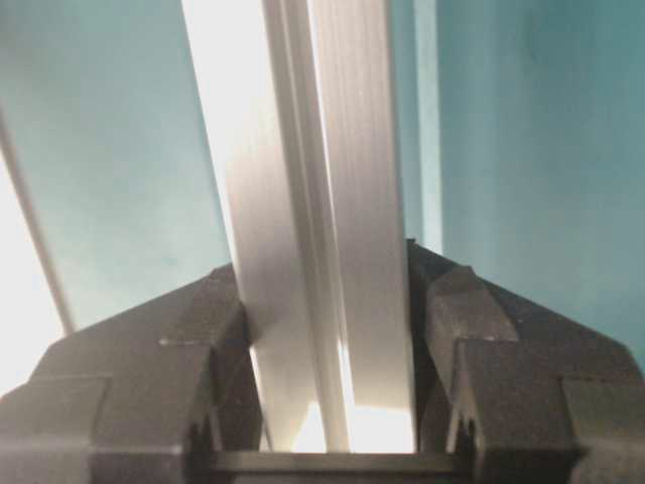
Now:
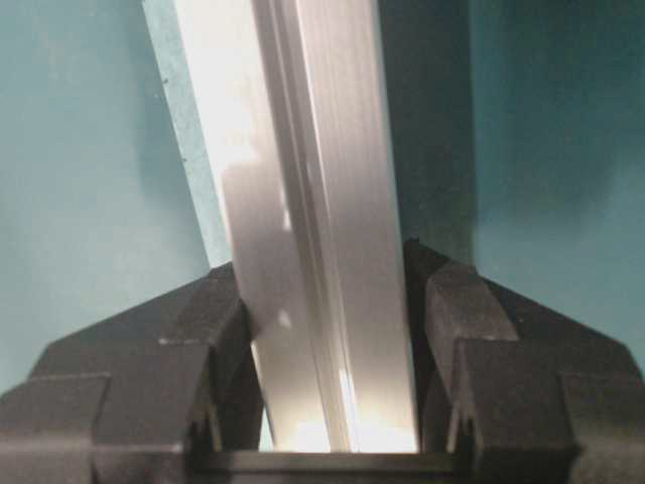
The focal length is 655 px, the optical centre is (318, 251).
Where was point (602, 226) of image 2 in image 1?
[580, 58]
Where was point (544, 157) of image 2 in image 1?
[558, 25]
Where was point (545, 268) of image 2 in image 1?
[555, 77]
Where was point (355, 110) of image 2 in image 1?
moved
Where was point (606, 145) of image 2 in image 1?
[583, 21]
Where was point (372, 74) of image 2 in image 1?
moved
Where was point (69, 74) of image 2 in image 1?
out of view
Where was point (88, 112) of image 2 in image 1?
out of view
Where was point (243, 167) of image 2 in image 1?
moved
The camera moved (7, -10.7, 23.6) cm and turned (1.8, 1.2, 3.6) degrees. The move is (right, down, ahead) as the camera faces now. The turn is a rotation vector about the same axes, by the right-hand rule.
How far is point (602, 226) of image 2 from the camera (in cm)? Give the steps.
In image 1: (580, 58)
Lens distortion: small
Without the rotation = (580, 58) rotated by (-1.8, -1.2, -3.6) degrees = (550, 66)
Shift in y = 66 − 226 = -160 px
Pixels from centre = 66 − 251 = -185 px
Depth = (focal length × move down − pixels from centre × move ahead) ÷ shift = (655 × (-10.7) − (-185) × 23.6) ÷ (-160) = (-7008.5 − (-4366)) ÷ (-160) = -2642.5 ÷ (-160) = 16.5 cm
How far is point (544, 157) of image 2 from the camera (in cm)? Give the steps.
In image 1: (558, 25)
Lens distortion: small
Without the rotation = (558, 25) rotated by (-1.8, -1.2, -3.6) degrees = (526, 35)
Shift in y = 35 − 157 = -122 px
Pixels from centre = 35 − 251 = -216 px
Depth = (focal length × move down − pixels from centre × move ahead) ÷ shift = (655 × (-10.7) − (-216) × 23.6) ÷ (-122) = (-7008.5 − (-5097.6)) ÷ (-122) = -1910.9 ÷ (-122) = 15.7 cm
